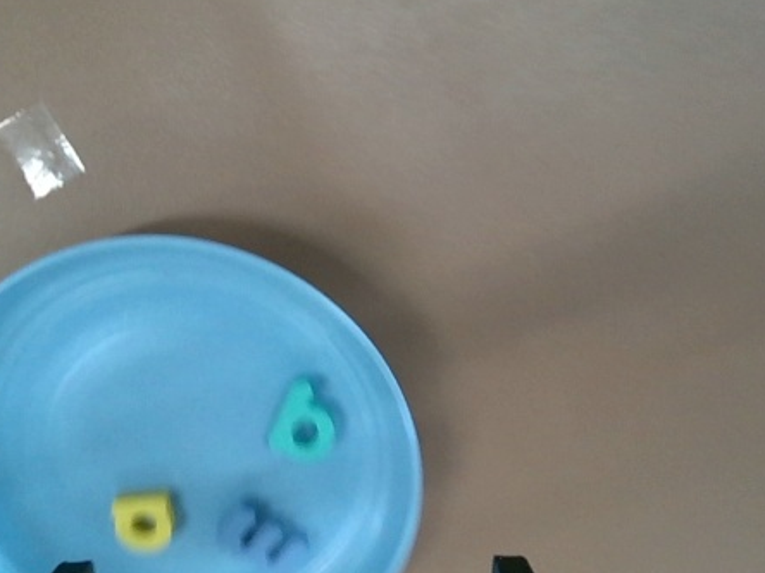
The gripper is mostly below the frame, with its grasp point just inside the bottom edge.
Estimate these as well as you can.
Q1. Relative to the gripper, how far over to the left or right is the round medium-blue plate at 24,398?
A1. 12 centimetres to the left

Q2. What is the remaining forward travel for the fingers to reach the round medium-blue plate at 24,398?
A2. approx. 11 centimetres

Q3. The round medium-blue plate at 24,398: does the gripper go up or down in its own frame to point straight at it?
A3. up

